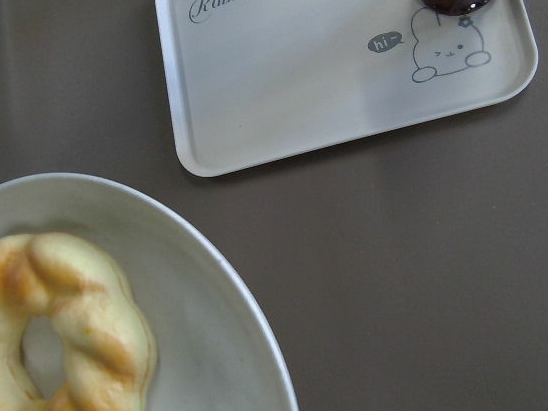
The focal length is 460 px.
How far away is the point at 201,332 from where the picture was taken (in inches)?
6.94

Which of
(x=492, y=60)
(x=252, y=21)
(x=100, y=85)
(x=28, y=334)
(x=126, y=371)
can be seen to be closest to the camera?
(x=126, y=371)

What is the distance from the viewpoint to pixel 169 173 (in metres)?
0.447

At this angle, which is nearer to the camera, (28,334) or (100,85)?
(28,334)

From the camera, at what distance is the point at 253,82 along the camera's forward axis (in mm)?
429

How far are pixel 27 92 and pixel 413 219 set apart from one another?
1.433 feet

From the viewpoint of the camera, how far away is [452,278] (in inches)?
14.23

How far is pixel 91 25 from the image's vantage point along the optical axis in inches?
19.56

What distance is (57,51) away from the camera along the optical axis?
50.7 cm

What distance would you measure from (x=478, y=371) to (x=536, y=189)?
0.143m

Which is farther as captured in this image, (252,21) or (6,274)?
(252,21)

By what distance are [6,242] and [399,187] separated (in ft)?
0.952

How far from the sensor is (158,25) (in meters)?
0.456

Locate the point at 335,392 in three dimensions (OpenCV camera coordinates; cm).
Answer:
(5.0, 15.2, 37.8)

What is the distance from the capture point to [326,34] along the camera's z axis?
0.412 m

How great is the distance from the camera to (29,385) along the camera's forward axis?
186mm

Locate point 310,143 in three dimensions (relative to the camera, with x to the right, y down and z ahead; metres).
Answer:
(0.032, -0.054, 0.405)

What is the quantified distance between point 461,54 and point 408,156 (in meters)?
0.091

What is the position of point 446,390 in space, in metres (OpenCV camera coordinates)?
(0.131, 0.141, 0.354)

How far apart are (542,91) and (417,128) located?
0.093m

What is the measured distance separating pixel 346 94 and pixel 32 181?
0.943 ft

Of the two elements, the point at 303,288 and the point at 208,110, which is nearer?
the point at 303,288

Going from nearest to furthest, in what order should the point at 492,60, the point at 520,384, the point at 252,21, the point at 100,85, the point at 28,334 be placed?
the point at 28,334 < the point at 520,384 < the point at 492,60 < the point at 252,21 < the point at 100,85
